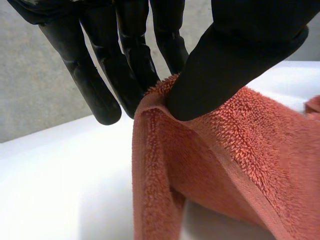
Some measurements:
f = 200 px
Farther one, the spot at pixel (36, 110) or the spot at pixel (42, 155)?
The spot at pixel (36, 110).
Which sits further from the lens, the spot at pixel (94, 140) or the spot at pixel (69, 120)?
The spot at pixel (69, 120).
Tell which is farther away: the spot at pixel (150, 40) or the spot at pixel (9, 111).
The spot at pixel (150, 40).
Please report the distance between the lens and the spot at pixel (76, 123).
65.3 cm.
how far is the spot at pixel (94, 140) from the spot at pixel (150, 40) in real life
41.4 cm.
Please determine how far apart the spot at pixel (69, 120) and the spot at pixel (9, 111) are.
17.2 cm.
